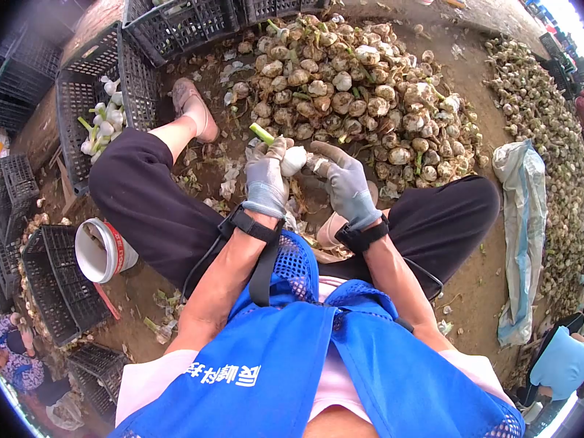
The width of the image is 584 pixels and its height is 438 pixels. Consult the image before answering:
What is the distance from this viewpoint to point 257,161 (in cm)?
33.7

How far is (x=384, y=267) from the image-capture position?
1.032ft

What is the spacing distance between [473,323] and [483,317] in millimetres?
74

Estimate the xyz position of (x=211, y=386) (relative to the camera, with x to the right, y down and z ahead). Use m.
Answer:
(-0.068, 0.137, 0.139)

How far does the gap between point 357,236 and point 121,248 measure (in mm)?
672

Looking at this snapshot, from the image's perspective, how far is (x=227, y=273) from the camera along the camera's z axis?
30.1 centimetres

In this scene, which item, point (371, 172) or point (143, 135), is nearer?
point (143, 135)

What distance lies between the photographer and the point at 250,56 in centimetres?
60.3

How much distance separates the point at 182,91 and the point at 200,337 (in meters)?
0.65

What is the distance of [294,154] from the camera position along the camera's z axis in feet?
1.16

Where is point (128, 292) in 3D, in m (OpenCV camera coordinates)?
(-0.638, 0.285, 0.677)

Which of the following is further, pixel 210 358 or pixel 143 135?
pixel 143 135

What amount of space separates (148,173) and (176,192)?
56 millimetres

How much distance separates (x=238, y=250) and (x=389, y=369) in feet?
0.78

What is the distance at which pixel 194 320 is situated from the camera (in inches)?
10.78

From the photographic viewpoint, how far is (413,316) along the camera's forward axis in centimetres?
28.6

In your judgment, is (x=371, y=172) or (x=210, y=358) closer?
(x=210, y=358)

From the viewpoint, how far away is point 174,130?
1.419 feet

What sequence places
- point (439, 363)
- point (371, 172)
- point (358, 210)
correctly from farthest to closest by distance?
point (371, 172) → point (358, 210) → point (439, 363)

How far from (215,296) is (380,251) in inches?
9.78

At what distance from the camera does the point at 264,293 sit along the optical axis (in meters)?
0.27

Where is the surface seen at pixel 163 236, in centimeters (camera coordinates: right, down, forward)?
(-18.6, 2.6, 28.9)

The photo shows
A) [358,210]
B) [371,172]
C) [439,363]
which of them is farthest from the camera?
[371,172]
